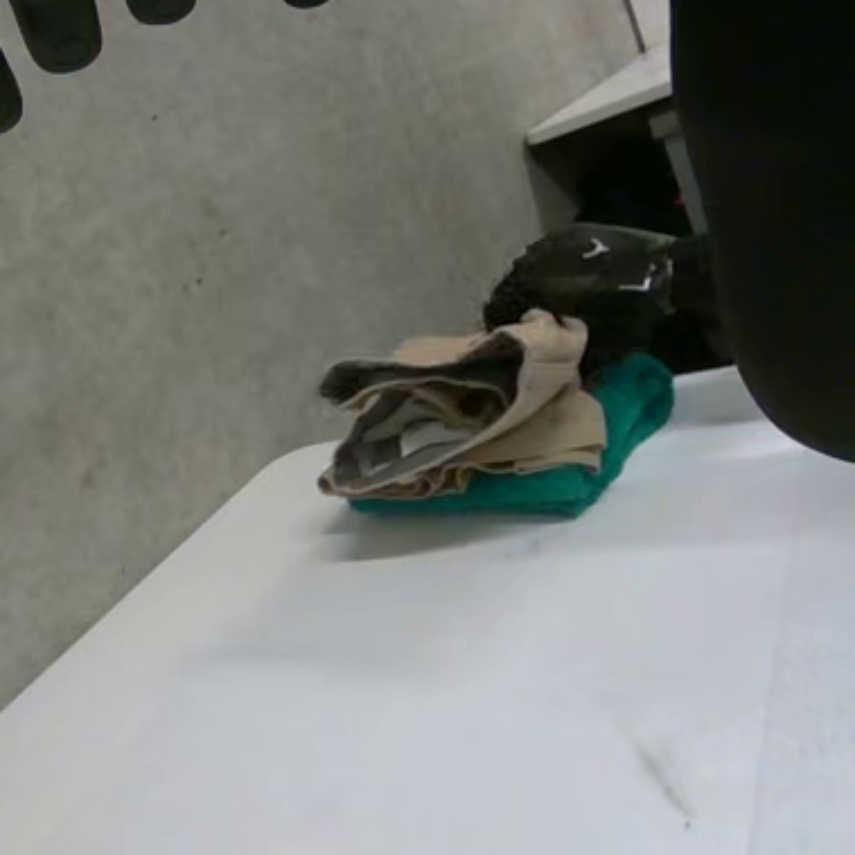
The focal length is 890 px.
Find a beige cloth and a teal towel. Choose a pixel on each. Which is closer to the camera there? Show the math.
Beige cloth: pixel (490, 402), depth ≈ 57.7 cm
Teal towel: pixel (635, 391), depth ≈ 63.5 cm
Depths: 57.7 < 63.5
Answer: beige cloth
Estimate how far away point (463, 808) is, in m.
0.387
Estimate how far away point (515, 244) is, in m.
1.595
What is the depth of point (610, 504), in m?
0.578
